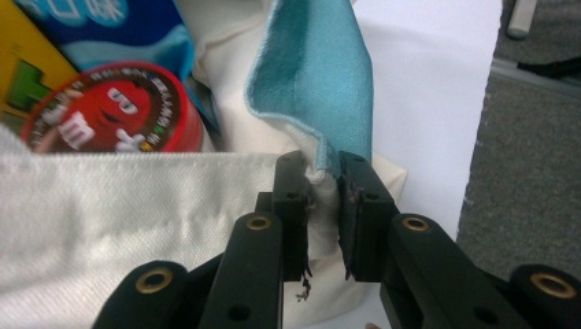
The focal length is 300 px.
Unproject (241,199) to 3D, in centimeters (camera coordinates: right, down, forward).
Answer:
(-1.7, 1.2, 10.5)

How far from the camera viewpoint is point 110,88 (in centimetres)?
11.9

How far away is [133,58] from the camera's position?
130 mm

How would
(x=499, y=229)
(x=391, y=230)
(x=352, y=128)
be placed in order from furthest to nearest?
(x=499, y=229), (x=352, y=128), (x=391, y=230)

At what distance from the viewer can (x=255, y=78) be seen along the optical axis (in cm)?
11.9

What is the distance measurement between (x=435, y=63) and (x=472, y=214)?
28.72 inches

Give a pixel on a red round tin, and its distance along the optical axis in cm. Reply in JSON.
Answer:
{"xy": [113, 110], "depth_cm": 11.4}

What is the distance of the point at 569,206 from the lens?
80.7 centimetres

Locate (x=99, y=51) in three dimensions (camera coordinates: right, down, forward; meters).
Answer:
(-0.082, -0.048, 0.127)

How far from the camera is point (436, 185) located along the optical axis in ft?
0.585

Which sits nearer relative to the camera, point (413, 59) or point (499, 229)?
point (413, 59)

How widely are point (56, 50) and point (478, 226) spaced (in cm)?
92.4

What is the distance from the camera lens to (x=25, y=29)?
0.112m

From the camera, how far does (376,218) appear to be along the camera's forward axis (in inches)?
2.99

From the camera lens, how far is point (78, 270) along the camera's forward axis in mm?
92

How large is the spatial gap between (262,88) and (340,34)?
1.58 inches

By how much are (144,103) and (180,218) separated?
5.0 centimetres

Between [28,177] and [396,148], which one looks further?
[396,148]
